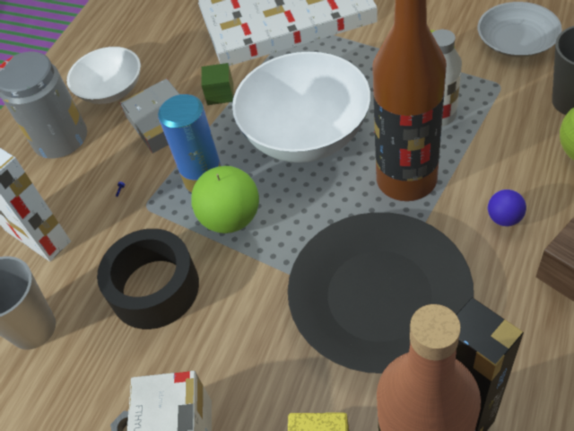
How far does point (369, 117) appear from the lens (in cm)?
94.9

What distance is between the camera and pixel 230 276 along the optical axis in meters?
0.828

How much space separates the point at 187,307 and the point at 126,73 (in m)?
0.422

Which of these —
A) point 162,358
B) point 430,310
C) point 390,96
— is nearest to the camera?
point 430,310

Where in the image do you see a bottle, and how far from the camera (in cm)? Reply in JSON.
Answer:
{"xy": [429, 380], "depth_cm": 46.1}

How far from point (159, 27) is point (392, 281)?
591 millimetres

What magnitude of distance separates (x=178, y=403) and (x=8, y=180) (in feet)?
1.020

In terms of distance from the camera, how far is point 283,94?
96.4 centimetres

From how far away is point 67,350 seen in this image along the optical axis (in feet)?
2.613

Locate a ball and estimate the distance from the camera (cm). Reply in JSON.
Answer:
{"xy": [507, 207], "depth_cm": 79.0}

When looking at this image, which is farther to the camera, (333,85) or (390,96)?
(333,85)

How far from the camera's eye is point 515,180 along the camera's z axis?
2.818 ft

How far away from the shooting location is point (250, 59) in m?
1.047

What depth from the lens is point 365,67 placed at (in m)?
1.006

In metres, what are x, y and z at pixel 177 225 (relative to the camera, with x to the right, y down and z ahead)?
(-0.138, 0.013, 0.881)

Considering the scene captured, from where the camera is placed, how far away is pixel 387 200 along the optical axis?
2.835 ft

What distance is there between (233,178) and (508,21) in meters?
0.490

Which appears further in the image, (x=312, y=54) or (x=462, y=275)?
(x=312, y=54)

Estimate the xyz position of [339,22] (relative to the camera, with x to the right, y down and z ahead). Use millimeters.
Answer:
(78, -285, 1042)
